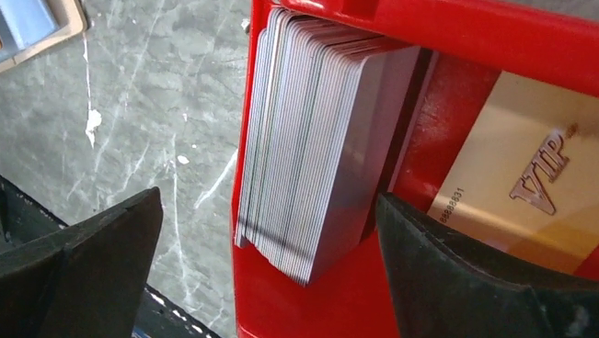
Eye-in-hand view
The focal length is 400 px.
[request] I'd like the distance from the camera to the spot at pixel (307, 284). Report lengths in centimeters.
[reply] It's roughly 13.5 centimeters from the lens.
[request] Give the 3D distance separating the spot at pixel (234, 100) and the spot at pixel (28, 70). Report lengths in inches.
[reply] The distance is about 7.4 inches.
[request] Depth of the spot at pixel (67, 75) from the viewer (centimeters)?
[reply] Estimated at 25.9 centimeters.
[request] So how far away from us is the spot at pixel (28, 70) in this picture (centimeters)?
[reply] It's about 28.0 centimeters away.
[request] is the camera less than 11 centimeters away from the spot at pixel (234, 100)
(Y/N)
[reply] N
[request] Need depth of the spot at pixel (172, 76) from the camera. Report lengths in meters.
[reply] I'd say 0.213 meters.
